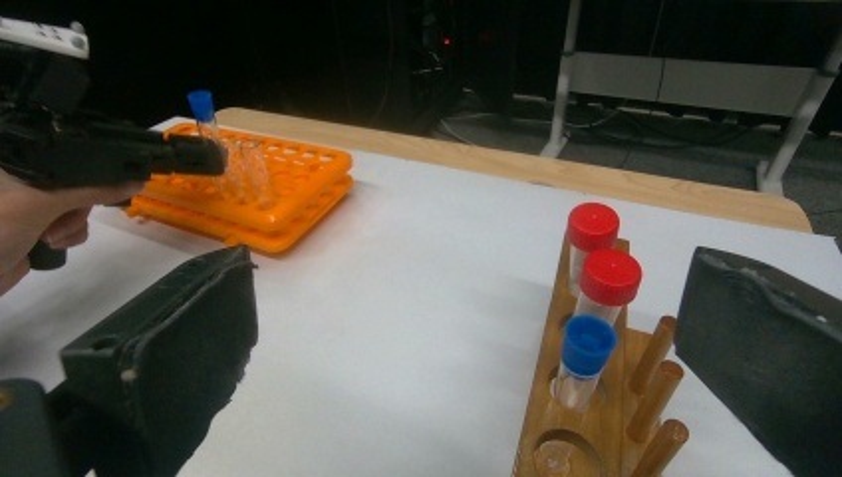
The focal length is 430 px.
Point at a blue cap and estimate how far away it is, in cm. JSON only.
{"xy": [588, 332], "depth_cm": 14.8}
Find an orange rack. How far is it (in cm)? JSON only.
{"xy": [259, 205], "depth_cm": 35.8}
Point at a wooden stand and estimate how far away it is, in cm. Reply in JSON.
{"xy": [620, 448], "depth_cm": 15.4}
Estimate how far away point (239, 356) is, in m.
0.081
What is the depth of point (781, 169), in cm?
141.4
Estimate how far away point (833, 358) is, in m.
0.060
